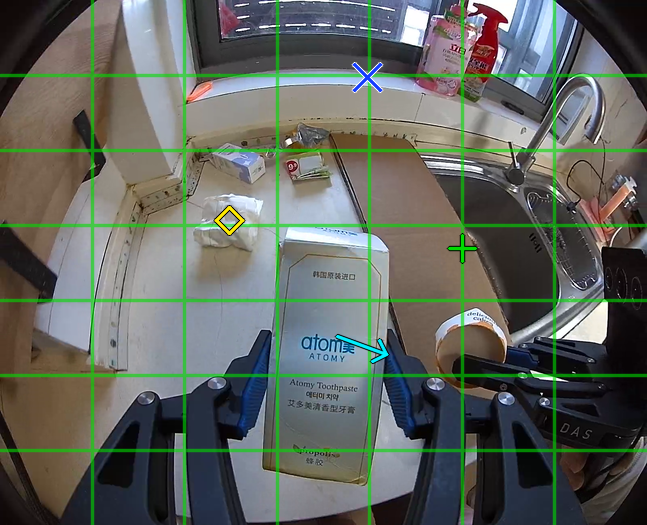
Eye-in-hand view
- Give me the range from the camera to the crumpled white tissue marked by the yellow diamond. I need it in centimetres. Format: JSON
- {"estimate_cm": 27.0}
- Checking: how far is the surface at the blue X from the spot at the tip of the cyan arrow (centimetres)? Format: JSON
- {"estimate_cm": 50.2}
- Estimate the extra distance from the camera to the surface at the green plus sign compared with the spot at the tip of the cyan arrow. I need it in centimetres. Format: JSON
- {"estimate_cm": 21.8}
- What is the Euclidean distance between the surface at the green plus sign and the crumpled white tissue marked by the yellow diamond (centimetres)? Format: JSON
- {"estimate_cm": 31.5}
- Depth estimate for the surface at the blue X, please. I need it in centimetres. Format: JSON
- {"estimate_cm": 37.1}
